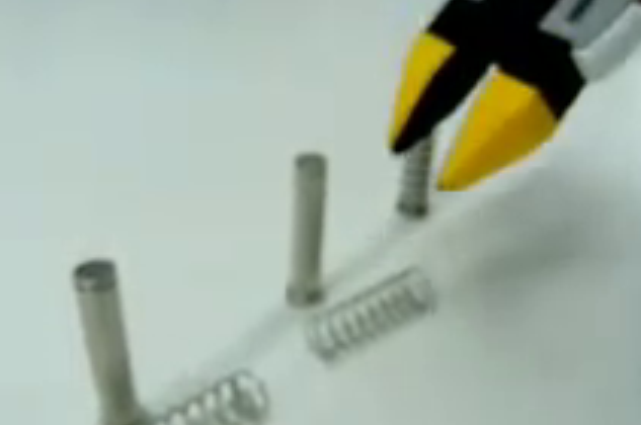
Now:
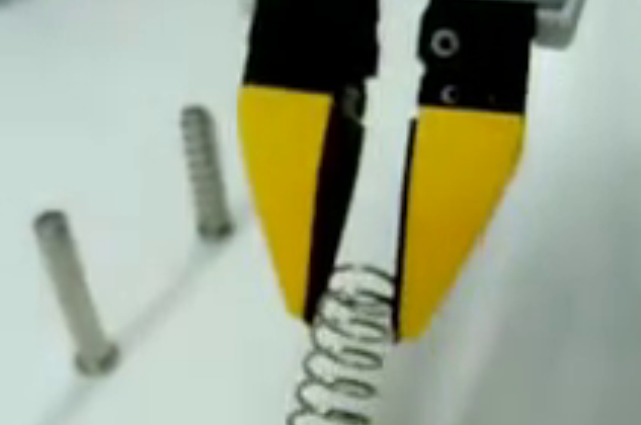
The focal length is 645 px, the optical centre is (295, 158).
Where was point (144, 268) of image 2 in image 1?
[346, 229]
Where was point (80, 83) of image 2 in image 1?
[273, 62]
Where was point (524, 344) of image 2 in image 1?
out of view
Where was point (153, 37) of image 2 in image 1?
[340, 36]
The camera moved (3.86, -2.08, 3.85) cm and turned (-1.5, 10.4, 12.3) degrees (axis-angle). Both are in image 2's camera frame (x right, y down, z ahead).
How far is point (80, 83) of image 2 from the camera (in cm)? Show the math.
Same point in image 1: (273, 62)
Lens distortion: too large to triangulate
Estimated depth ≈ 51.2 cm
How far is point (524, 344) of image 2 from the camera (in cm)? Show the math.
Same point in image 1: out of view, so can't triangulate
Estimated depth ≈ 19.7 cm
